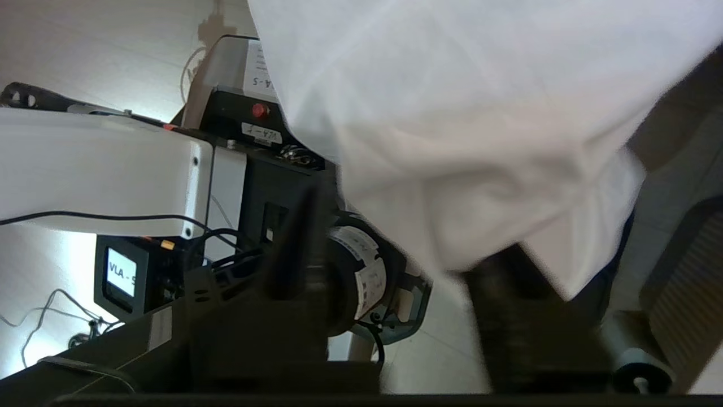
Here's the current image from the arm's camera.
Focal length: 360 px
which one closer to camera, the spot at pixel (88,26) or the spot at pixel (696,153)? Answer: the spot at pixel (696,153)
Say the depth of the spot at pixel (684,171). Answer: 28.6 inches
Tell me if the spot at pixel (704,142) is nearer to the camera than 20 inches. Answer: no
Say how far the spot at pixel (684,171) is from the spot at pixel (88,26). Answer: 68.6 inches
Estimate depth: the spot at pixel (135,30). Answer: 43.0 inches
